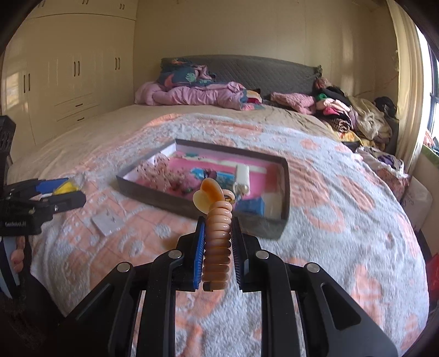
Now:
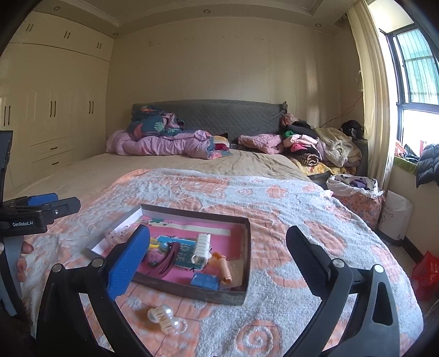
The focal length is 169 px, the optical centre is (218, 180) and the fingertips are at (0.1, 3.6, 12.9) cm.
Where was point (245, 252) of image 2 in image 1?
[283, 187]
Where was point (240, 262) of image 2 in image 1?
[278, 196]
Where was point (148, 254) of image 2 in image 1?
[182, 181]
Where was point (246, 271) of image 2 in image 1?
[285, 203]
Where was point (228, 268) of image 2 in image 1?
[266, 201]
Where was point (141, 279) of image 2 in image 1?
[173, 204]
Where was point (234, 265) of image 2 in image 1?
[272, 199]
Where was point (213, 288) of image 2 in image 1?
[258, 210]
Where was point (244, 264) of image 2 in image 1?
[283, 198]
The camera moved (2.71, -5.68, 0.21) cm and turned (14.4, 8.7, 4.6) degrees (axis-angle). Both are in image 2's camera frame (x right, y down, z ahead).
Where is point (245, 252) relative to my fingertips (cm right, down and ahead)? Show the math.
In image 1: (283, 187)
Lens distortion: too large to triangulate
Depth ≈ 31.4 cm
Right of the camera ≈ 5.6 cm
Down from the camera ≈ 14.4 cm
From the fingertips = (right, down, depth) − fingertips = (5.6, 14.4, 31.4) − (0.1, 3.6, 12.9) = (5.5, 10.8, 18.5) cm
Would closing now pinch that exact spot? no
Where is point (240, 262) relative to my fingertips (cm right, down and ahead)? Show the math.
In image 1: (278, 196)
Lens distortion: too large to triangulate
Depth ≈ 27.8 cm
Right of the camera ≈ 4.1 cm
Down from the camera ≈ 14.8 cm
From the fingertips = (right, down, depth) − fingertips = (4.1, 14.8, 27.8) − (0.1, 3.6, 12.9) = (4.0, 11.2, 14.9) cm
Would closing now pinch that exact spot? no
